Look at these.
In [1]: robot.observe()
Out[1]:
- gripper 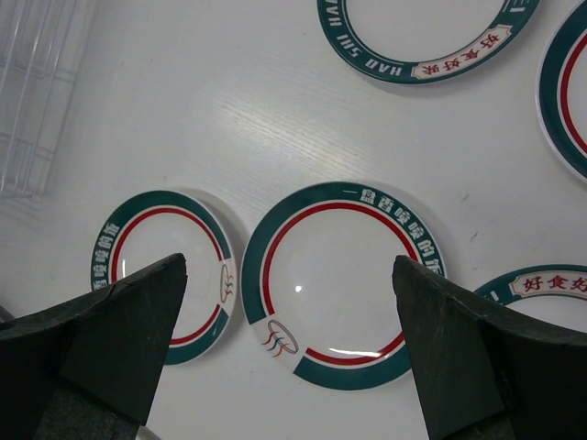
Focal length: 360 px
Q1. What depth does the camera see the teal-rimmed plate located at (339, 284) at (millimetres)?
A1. Estimated at 354mm.

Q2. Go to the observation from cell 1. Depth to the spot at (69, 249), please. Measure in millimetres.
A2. Somewhere near 471mm.

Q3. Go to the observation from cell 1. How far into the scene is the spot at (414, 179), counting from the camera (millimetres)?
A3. Estimated at 339mm.

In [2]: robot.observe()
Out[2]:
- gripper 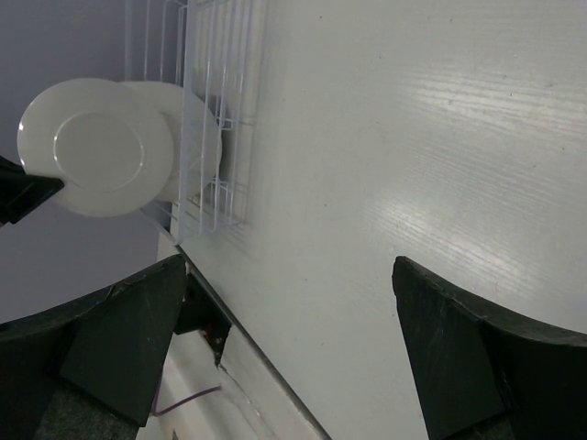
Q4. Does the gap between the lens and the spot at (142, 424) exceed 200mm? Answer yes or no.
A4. No.

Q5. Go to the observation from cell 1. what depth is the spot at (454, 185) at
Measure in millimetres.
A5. Depth: 328mm.

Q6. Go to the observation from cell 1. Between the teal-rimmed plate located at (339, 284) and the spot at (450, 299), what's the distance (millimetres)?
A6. It comes to 264mm.

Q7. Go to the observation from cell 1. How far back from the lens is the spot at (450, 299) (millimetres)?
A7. It's about 94mm away.

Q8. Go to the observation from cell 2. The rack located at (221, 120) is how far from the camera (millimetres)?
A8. I'd estimate 549mm.

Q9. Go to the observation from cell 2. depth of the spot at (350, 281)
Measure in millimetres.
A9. I'd estimate 416mm.

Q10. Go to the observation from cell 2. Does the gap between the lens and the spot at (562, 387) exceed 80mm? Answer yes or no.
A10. No.

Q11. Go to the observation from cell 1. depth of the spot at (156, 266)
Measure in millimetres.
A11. Around 126mm.

